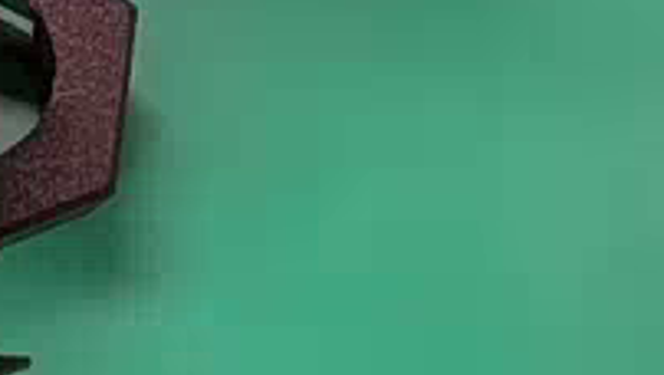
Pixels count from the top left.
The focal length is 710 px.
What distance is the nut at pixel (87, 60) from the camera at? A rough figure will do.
About 19 cm.
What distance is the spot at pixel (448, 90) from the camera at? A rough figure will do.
About 29 cm.
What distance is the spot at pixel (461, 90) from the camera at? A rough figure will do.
About 29 cm.
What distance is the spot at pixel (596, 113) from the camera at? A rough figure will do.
About 32 cm.
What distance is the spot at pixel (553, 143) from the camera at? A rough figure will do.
About 31 cm.
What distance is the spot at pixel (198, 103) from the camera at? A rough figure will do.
About 25 cm.
